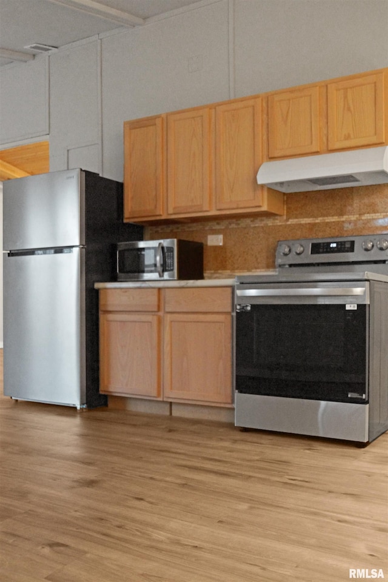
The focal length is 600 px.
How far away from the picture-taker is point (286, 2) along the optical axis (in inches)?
161

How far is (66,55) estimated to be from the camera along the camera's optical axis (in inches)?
212

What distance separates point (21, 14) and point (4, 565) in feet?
14.0

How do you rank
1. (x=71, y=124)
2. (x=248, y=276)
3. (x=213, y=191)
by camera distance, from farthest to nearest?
(x=71, y=124) > (x=213, y=191) > (x=248, y=276)

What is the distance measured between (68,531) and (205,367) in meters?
1.89

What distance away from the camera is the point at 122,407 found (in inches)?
167

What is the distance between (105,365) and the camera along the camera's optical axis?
4184 millimetres

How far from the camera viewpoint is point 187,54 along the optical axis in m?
4.59

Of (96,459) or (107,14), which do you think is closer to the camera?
(96,459)

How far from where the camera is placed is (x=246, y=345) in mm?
3400

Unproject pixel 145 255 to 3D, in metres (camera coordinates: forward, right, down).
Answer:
(4.20, -0.34, -0.25)

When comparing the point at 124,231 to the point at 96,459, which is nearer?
the point at 96,459

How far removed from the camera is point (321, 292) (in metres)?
3.14

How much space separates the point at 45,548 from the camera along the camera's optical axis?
1771mm

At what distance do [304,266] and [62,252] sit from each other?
167cm

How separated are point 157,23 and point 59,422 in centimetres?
314

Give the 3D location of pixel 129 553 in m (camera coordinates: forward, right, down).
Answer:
(1.73, -0.19, 0.76)

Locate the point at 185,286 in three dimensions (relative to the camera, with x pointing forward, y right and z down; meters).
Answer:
(3.80, -0.05, -0.03)

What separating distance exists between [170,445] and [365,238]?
68.1 inches

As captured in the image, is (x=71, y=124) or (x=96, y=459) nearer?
(x=96, y=459)

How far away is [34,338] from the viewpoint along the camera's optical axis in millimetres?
4367

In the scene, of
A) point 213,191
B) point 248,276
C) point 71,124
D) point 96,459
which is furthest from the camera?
point 71,124

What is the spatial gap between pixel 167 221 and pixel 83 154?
1302 mm
